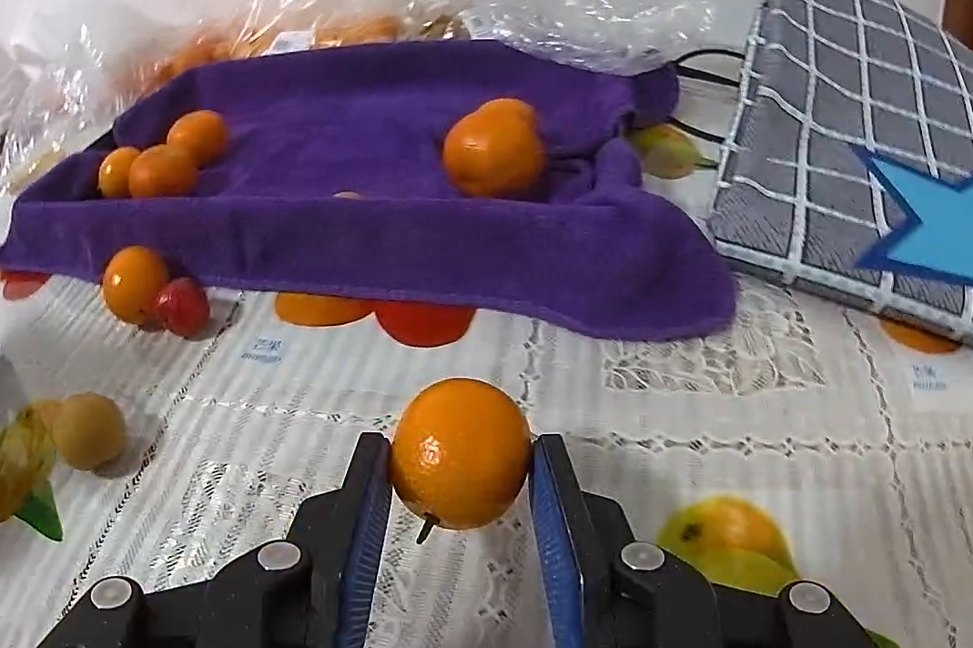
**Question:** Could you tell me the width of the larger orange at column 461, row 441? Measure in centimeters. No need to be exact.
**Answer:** About 3 centimeters.

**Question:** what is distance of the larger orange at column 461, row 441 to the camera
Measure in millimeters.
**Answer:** About 112 millimeters.

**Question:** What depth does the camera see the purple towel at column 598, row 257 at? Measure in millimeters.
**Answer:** About 181 millimeters.

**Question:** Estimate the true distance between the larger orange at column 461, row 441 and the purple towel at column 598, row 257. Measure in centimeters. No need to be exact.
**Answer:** About 9 centimeters.

